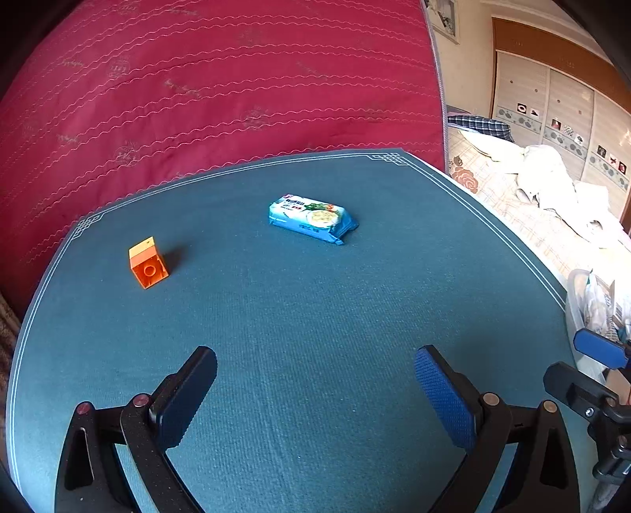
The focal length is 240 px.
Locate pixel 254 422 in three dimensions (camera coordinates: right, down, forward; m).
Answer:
(-0.040, 0.091, 0.133)

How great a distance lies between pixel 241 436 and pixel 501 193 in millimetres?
1094

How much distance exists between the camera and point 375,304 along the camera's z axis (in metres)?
0.20

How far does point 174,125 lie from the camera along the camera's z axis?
1.287ft

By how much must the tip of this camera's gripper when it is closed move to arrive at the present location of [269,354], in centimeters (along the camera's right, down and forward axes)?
(-3.4, 2.0, 3.7)

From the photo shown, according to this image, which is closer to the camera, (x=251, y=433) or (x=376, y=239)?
(x=251, y=433)

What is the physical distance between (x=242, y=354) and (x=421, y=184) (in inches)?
14.61

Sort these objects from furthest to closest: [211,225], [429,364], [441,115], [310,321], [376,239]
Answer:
[441,115], [211,225], [376,239], [310,321], [429,364]

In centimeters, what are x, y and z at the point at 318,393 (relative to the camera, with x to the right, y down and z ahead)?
(0.1, 7.5, 14.8)

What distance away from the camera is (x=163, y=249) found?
0.819 feet

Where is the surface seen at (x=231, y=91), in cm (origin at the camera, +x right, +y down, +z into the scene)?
(-19.2, -42.0, 40.3)

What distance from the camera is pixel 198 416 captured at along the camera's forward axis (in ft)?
0.43

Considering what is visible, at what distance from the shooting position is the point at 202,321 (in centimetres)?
18.5

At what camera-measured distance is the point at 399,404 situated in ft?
0.46

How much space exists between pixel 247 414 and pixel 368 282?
14.6 cm

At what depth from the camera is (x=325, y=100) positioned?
0.48 meters

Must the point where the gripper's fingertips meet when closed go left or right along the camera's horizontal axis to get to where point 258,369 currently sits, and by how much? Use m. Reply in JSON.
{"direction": "left", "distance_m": 0.041}

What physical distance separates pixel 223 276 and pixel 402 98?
0.70 m

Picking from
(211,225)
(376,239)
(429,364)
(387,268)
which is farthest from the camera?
(211,225)

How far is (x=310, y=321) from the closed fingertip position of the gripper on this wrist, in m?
0.06

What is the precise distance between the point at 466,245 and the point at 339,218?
6.26 inches

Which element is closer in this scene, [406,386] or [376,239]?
[406,386]

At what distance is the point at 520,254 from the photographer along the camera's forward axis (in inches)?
9.71

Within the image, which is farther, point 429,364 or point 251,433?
point 251,433

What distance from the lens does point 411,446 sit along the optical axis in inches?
4.68

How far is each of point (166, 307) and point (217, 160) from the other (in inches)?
16.25

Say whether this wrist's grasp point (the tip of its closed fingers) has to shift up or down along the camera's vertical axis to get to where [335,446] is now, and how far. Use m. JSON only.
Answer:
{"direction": "down", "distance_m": 0.067}
